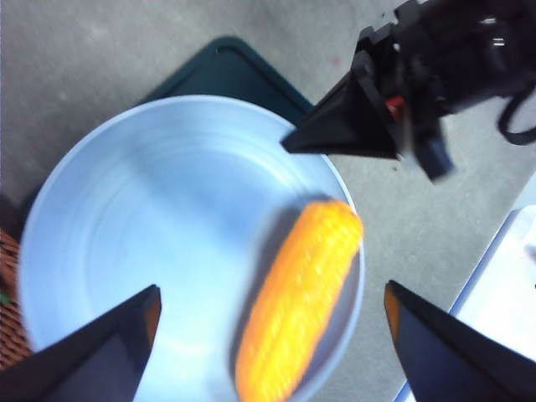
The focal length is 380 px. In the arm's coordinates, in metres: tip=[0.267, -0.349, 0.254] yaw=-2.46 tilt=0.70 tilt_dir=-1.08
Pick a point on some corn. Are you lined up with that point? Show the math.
Corn: at (296, 299)
Where the gripper would land if it went straight down: (236, 316)
Offset right in the image: about 0.031 m
Offset up in the image: about 0.007 m
Image right, in the arm's axes = (cos(yaw), sin(yaw)) = (cos(-2.46), sin(-2.46)) = (-0.777, -0.630)
Image up, in the arm's axes = (-sin(yaw), cos(yaw)) = (0.630, -0.777)
Move = offset right * image right + offset up * image up = 0.031 * (-0.777, -0.630) + 0.007 * (0.630, -0.777) = (-0.020, -0.025) m
Goal = tip + move = (0.267, -0.349) + (-0.020, -0.025) = (0.247, -0.374) m
Distance to move = sqrt((-0.020)^2 + (-0.025)^2) = 0.032 m
Lined up (within 0.02 m)? 0.032 >= 0.02, so no
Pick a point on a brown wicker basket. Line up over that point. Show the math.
Brown wicker basket: at (13, 347)
Where the gripper would land if it went straight down: (236, 316)
Offset right in the image: about -0.168 m
Offset up in the image: about -0.022 m
Image right, in the arm's axes = (cos(yaw), sin(yaw)) = (cos(-2.46), sin(-2.46)) = (-0.777, -0.630)
Image up, in the arm's axes = (-sin(yaw), cos(yaw)) = (0.630, -0.777)
Move = offset right * image right + offset up * image up = -0.168 * (-0.777, -0.630) + (-0.022) * (0.630, -0.777) = (0.117, 0.123) m
Goal = tip + move = (0.267, -0.349) + (0.117, 0.123) = (0.384, -0.226) m
Distance to move = sqrt(0.117^2 + 0.123^2) = 0.170 m
Lined up already (within 0.02 m)? 0.170 >= 0.02, so no
